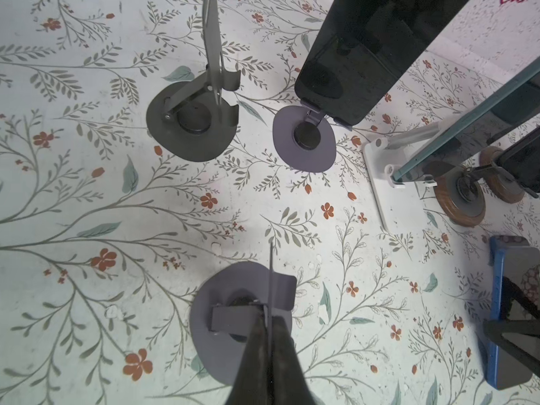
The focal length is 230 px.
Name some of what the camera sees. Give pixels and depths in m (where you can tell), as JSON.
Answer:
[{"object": "grey-purple phone stand", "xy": [218, 336]}, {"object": "blue-cased phone", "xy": [513, 280], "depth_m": 0.279}]

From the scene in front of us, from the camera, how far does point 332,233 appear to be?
0.800 ft

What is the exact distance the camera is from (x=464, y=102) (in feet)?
1.328

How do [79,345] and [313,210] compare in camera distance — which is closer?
[79,345]

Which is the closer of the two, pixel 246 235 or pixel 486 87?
pixel 246 235

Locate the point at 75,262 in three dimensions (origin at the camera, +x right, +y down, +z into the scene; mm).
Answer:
(-144, 42, 170)

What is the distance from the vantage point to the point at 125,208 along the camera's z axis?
0.190 meters

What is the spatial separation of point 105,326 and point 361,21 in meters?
0.271

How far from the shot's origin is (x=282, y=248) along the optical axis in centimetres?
22.2

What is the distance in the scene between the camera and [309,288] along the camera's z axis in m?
0.219

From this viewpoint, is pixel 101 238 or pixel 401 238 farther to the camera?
pixel 401 238

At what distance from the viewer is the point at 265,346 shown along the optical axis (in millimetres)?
72

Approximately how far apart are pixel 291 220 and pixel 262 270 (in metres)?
0.056

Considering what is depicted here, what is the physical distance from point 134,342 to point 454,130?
0.963ft

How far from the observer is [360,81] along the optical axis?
0.608 ft

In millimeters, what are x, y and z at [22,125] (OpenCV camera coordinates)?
(-200, -58, 183)

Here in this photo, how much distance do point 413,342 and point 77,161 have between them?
35.7 centimetres

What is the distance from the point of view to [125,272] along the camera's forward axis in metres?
0.177
